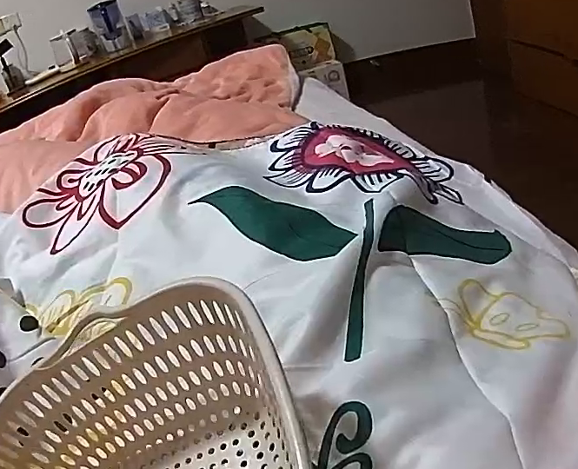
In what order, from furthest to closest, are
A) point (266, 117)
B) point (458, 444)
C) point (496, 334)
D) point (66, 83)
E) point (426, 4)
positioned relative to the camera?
point (426, 4) > point (66, 83) > point (266, 117) > point (496, 334) > point (458, 444)

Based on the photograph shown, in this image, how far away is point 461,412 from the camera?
0.23 metres

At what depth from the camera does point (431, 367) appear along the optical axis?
0.26 metres

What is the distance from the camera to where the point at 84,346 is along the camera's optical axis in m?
0.25

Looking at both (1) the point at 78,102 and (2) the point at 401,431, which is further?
(1) the point at 78,102

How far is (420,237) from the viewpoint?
384 millimetres

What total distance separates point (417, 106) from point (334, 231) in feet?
8.37

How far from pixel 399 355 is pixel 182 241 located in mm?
206

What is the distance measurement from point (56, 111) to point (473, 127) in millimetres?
1815

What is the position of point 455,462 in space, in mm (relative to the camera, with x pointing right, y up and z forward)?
(71, -90, 198)

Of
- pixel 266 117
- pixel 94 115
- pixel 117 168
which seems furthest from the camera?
pixel 94 115

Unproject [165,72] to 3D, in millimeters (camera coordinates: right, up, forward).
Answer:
(-544, 777, 2378)

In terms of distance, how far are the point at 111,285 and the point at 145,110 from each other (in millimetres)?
676

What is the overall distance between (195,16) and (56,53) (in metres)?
0.73

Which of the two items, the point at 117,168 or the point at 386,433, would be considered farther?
the point at 117,168

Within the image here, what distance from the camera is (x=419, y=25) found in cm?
310.2

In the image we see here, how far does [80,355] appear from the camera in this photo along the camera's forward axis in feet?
0.81

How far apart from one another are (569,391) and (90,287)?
344mm

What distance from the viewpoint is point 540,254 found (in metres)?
0.42

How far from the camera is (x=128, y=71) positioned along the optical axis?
233.6 centimetres

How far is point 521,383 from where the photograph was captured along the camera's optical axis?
24.3 centimetres

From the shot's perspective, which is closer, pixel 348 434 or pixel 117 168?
pixel 348 434

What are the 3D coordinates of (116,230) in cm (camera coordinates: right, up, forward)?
(-15.0, 0.7, 45.3)
